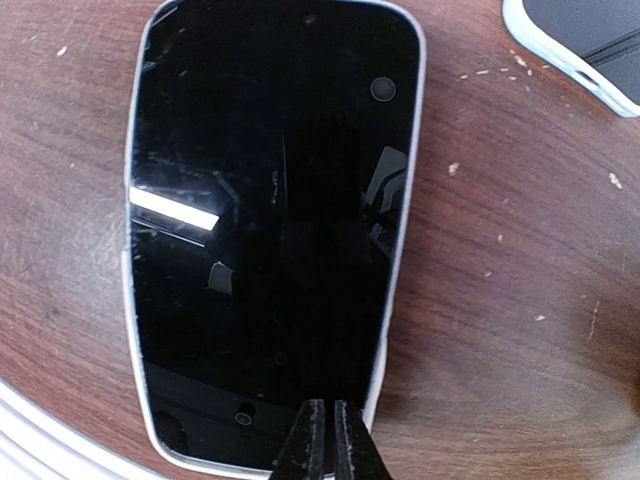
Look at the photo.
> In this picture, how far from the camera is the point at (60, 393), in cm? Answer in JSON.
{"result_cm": 10.5}
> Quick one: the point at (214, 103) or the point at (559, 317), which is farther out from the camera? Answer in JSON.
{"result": "point at (559, 317)"}
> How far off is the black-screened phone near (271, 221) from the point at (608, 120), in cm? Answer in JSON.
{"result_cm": 13.5}
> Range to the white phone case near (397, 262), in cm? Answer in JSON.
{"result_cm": 9.2}
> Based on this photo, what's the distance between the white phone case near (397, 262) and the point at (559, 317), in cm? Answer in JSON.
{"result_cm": 7.4}
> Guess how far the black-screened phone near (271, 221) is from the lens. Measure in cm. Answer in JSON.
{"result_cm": 8.8}
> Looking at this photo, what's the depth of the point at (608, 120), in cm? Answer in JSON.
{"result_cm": 9.7}
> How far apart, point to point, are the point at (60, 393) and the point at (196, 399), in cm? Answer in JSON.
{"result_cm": 7.7}
